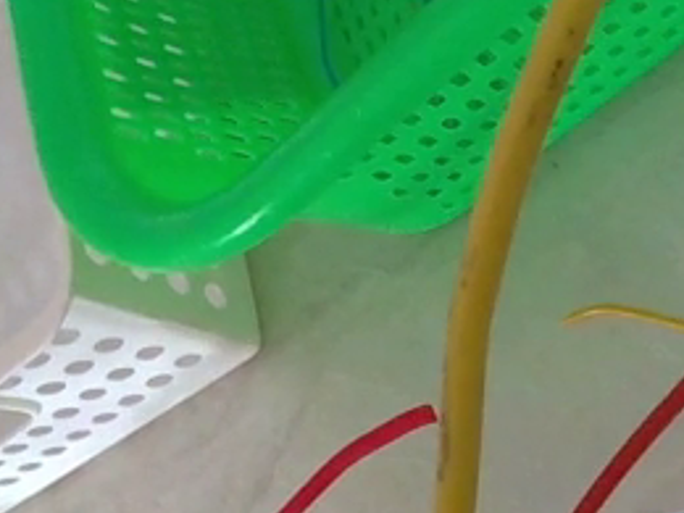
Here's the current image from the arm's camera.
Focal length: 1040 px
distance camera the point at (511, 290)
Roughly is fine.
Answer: Approx. 29 cm.
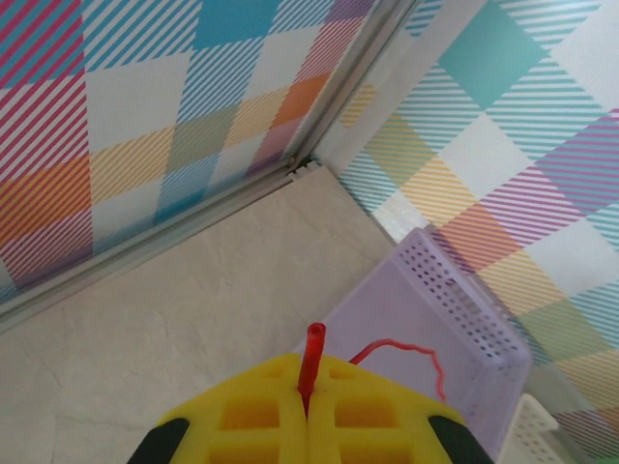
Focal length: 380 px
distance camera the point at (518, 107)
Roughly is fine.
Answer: Approx. 44 cm.
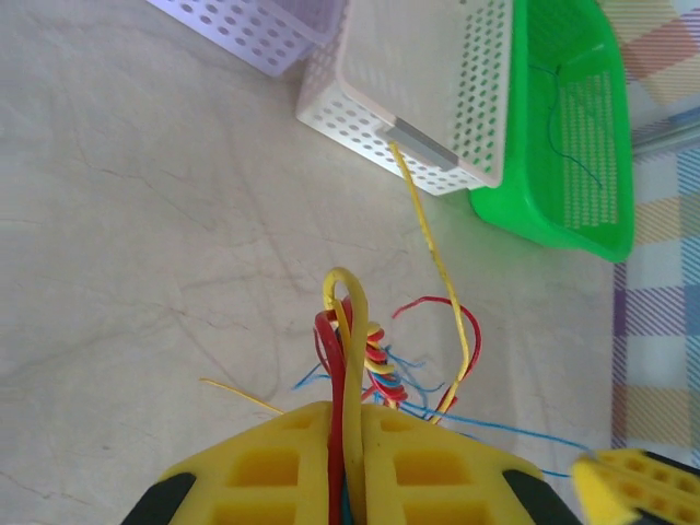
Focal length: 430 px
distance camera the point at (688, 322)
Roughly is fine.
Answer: Approx. 71 cm.
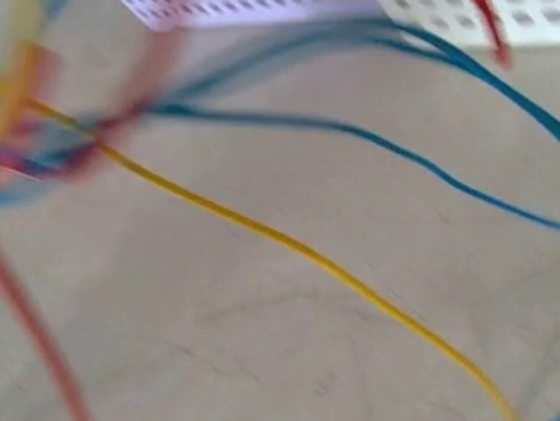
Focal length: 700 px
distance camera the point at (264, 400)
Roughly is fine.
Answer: Approx. 32 cm.
